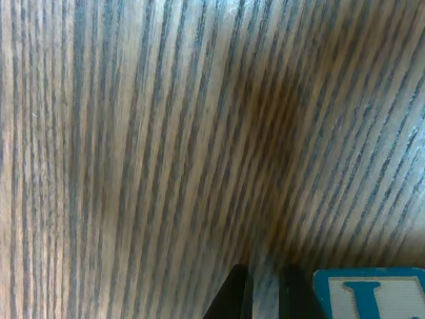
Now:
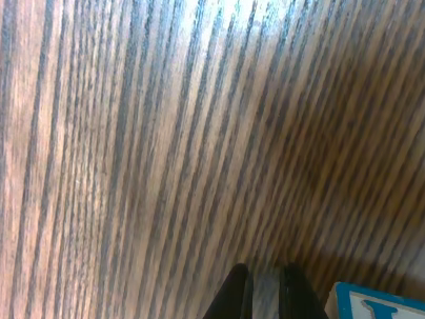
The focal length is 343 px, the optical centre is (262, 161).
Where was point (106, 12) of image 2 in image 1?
out of view
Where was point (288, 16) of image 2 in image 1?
out of view
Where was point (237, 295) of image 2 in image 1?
on the gripper
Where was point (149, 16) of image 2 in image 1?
out of view
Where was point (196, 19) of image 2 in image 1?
out of view
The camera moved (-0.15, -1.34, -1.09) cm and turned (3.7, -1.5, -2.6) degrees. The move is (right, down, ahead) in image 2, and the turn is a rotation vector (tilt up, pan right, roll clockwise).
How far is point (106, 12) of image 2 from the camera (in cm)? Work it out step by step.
Match in image 1: out of view, so can't triangulate
Depth by eye: about 8.2 cm
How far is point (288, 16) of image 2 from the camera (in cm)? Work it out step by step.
Match in image 1: out of view, so can't triangulate
Depth by eye: about 7.7 cm
